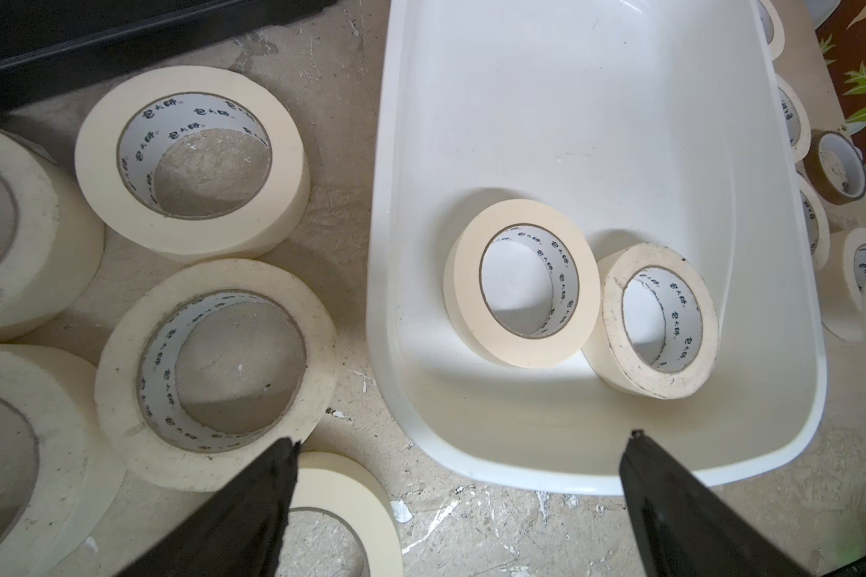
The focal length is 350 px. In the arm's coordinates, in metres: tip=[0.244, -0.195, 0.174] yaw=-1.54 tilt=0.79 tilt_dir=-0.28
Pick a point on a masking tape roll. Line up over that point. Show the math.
Masking tape roll: pixel (56, 242)
Where the gripper would land: (422, 420)
Offset right in the image ~ -0.188 m
Offset up in the image ~ 0.082 m
Image right, in the arm's axes = (cos(yaw), sin(yaw)) = (cos(-1.54), sin(-1.54)) = (0.031, -1.000)
Image up, in the arm's axes = (-sin(yaw), cos(yaw)) = (1.000, 0.031)
Move = offset right * image right + offset up * image up = -0.188 * (0.031, -1.000) + 0.082 * (1.000, 0.031) = (0.076, 0.191) m
Goal = tip + move = (0.244, -0.195) + (0.076, 0.191) = (0.320, -0.004) m
Length of the move = sqrt(0.076**2 + 0.191**2) = 0.206 m
Already lined up (within 0.02 m)? 0.206 >= 0.02, so no
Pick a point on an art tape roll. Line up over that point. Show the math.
Art tape roll: pixel (173, 102)
Where the gripper would land: (422, 420)
Offset right in the image ~ -0.154 m
Offset up in the image ~ 0.172 m
Image right, in the arm's axes = (cos(yaw), sin(yaw)) = (cos(-1.54), sin(-1.54)) = (0.031, -1.000)
Image up, in the arm's axes = (-sin(yaw), cos(yaw)) = (1.000, 0.031)
Move = offset right * image right + offset up * image up = -0.154 * (0.031, -1.000) + 0.172 * (1.000, 0.031) = (0.167, 0.159) m
Goal = tip + move = (0.244, -0.195) + (0.167, 0.159) = (0.411, -0.036) m
Length of the move = sqrt(0.167**2 + 0.159**2) = 0.231 m
Already lined up (within 0.02 m)? 0.231 >= 0.02, so no
